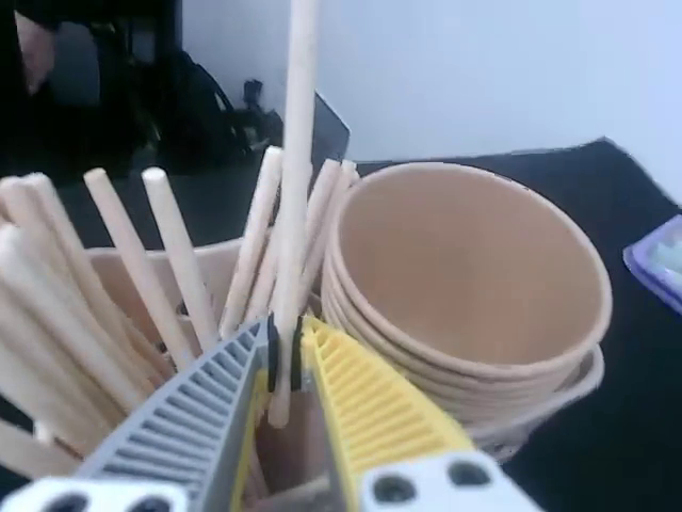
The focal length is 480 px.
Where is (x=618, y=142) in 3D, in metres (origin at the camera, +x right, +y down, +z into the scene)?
(0.385, -0.142, 0.648)

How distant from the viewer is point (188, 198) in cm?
41.3

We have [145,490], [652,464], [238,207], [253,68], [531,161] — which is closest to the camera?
[145,490]

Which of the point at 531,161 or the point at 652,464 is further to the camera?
the point at 531,161

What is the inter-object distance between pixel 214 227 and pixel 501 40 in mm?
594

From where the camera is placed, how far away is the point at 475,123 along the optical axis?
0.822 meters

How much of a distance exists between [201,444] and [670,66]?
706 mm

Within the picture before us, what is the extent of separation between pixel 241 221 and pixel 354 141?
2.415ft

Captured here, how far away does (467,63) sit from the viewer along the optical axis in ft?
2.668

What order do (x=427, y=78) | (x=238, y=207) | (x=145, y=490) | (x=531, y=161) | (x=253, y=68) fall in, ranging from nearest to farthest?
(x=145, y=490), (x=238, y=207), (x=531, y=161), (x=427, y=78), (x=253, y=68)

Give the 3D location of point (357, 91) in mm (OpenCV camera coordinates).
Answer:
(62, -343, 1053)

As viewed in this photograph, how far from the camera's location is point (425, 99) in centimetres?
90.3

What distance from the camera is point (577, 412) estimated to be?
1.107 feet

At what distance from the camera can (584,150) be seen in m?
0.645

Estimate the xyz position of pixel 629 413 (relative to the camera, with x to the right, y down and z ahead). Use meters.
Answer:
(0.214, 0.117, 0.345)

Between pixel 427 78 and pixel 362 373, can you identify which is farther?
pixel 427 78

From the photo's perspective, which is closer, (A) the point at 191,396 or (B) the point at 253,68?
(A) the point at 191,396

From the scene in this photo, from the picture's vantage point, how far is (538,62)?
2.338ft

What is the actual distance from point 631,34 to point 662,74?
0.064m

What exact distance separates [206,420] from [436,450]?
4.2 cm

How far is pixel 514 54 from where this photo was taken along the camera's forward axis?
74.2 cm

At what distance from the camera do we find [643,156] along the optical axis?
2.056ft
